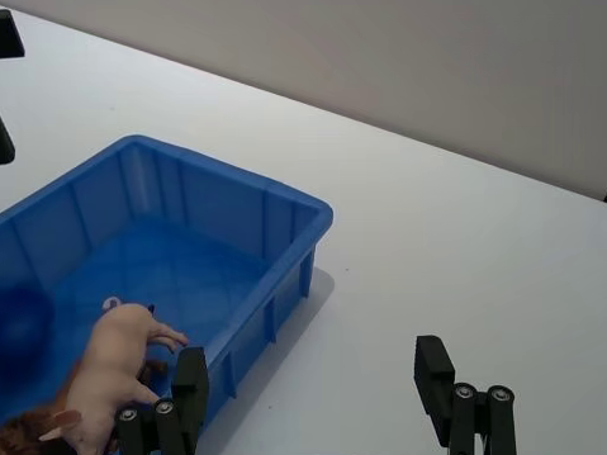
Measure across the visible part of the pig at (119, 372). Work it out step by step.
Actual span ≈ 8.4 cm
Edges: (77, 453), (152, 309)
Apparent span = √((152 − 77)² + (453 − 309)²) = 162 px
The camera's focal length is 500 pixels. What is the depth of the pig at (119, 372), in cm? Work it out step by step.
Distance from the camera = focal length × actual span / apparent span = 500 × 8.4 / 162 = 25.9 cm
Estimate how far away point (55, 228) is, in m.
0.343
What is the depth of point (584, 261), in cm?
41.3
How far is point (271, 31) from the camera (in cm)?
57.1
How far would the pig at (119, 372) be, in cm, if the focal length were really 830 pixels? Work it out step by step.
Distance from the camera = focal length × actual span / apparent span = 830 × 8.4 / 162 = 43.0 cm
